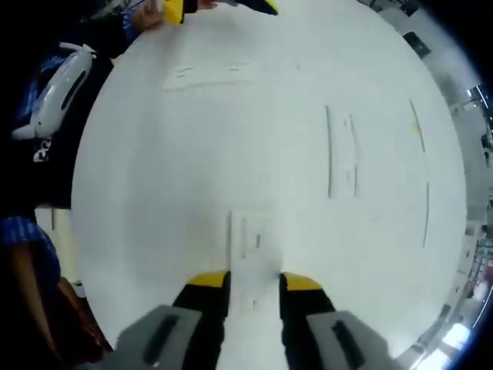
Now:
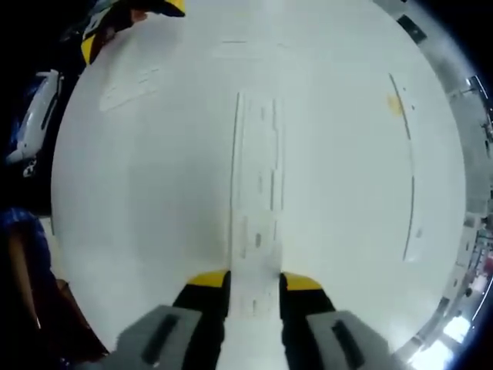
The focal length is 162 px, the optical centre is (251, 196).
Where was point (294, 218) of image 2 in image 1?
[363, 204]
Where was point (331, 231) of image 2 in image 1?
[383, 216]
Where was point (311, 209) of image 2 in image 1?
[372, 198]
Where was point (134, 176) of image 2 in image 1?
[230, 157]
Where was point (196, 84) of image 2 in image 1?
[288, 88]
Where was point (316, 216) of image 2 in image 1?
[375, 203]
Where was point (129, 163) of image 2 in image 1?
[222, 142]
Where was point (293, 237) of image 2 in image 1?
[362, 219]
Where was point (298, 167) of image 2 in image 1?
[365, 167]
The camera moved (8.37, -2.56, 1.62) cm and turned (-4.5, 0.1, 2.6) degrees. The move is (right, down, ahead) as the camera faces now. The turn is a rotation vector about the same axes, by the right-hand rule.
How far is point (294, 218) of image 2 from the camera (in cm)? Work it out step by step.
Same point in image 1: (363, 204)
Lens distortion: too large to triangulate
Depth ≈ 12.5 cm
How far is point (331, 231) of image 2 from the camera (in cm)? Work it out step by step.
Same point in image 1: (383, 216)
Lens distortion: too large to triangulate
Depth ≈ 12.7 cm
